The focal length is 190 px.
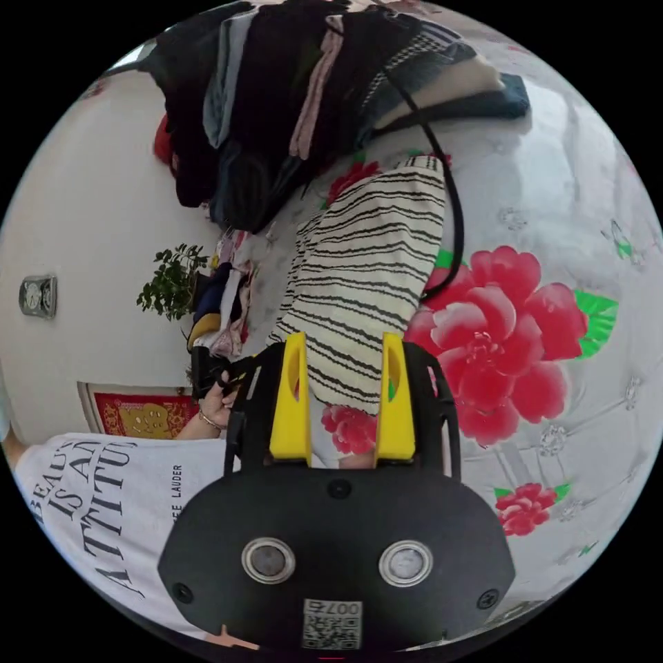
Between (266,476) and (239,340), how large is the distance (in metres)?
0.642

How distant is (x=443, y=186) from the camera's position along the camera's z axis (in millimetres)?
176

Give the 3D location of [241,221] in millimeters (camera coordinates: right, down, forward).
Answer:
(-324, -410, 567)

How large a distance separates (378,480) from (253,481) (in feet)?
0.120

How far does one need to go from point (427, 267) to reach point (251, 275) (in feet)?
1.939

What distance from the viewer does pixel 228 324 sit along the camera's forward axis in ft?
1.881

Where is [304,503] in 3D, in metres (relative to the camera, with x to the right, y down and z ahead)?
(-0.008, 0.044, 0.040)

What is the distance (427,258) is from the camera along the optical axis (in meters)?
0.189

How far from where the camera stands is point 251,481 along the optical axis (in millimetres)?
45

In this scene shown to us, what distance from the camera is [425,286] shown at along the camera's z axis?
193 mm

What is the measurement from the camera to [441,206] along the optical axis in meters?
0.180

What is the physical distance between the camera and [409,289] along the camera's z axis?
0.650ft

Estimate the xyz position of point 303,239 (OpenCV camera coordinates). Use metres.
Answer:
(-0.070, -0.232, 0.423)

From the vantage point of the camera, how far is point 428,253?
7.46 inches

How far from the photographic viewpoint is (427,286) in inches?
7.59
